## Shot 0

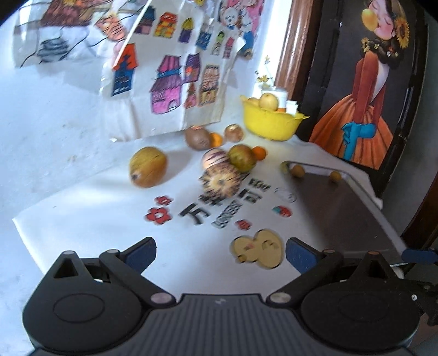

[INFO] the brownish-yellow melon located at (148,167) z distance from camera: 244 mm.
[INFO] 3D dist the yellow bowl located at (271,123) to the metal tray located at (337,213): 318 mm.
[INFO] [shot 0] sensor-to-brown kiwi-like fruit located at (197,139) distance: 394 mm.
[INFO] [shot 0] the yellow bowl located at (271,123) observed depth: 529 mm.
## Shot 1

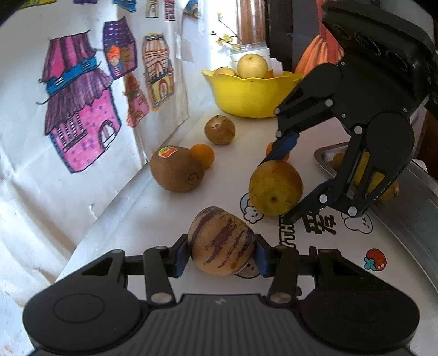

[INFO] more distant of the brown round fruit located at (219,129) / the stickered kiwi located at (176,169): The brown round fruit.
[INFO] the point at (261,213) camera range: 200 mm.
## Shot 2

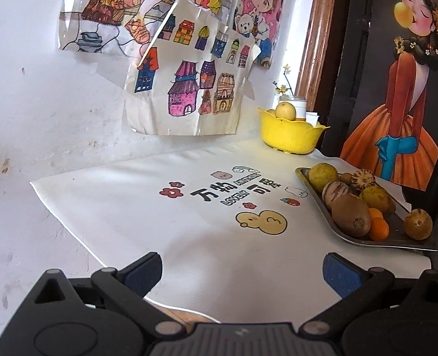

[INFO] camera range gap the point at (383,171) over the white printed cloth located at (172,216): 724 mm.
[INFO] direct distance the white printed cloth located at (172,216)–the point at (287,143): 477 mm.
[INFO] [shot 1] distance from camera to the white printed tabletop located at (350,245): 160 mm.
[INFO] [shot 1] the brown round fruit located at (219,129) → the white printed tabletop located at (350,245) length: 236 mm.
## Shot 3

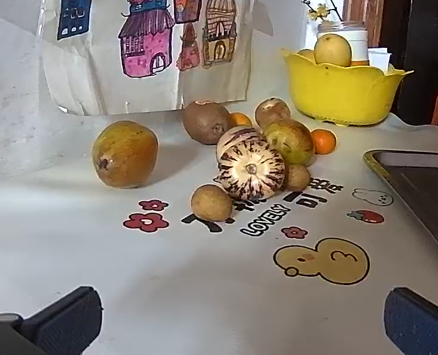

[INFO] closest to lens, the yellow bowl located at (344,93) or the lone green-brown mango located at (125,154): The lone green-brown mango.
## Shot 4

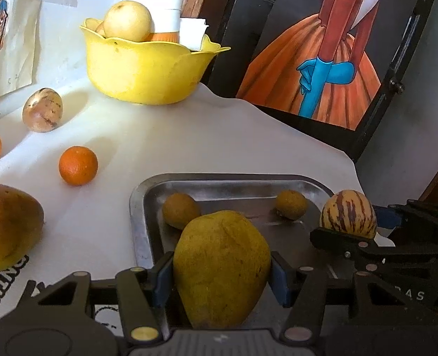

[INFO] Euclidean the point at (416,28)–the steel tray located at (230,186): 1152 mm.
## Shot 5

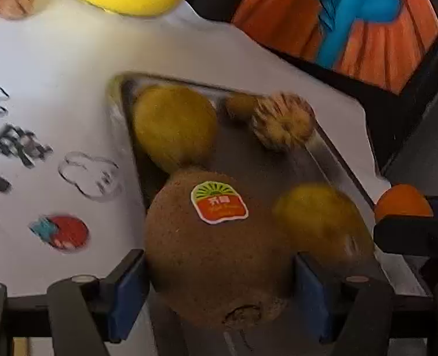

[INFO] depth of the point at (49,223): 212 mm.
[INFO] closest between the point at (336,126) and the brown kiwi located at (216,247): The brown kiwi located at (216,247).
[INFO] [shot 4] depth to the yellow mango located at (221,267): 116 mm.
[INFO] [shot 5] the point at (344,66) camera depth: 1044 mm.
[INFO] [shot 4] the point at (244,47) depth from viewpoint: 641 mm.
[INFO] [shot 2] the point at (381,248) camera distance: 267 mm.
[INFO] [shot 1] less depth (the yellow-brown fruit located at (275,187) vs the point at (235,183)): The yellow-brown fruit located at (275,187).
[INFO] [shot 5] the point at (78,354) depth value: 69 mm.
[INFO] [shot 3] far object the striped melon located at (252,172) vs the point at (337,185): The point at (337,185).
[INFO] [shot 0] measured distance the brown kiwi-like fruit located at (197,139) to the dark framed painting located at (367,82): 964 mm.
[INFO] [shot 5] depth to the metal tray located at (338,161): 366 mm.
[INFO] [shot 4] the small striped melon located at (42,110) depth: 213 mm.
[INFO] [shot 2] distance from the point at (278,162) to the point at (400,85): 810 mm.
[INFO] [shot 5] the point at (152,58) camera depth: 423 mm.
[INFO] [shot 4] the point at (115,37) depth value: 238 mm.
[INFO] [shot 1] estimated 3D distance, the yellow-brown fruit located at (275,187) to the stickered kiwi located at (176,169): 101 mm.
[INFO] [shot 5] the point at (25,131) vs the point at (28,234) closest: The point at (28,234).
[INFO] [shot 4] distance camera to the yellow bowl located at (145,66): 276 mm.
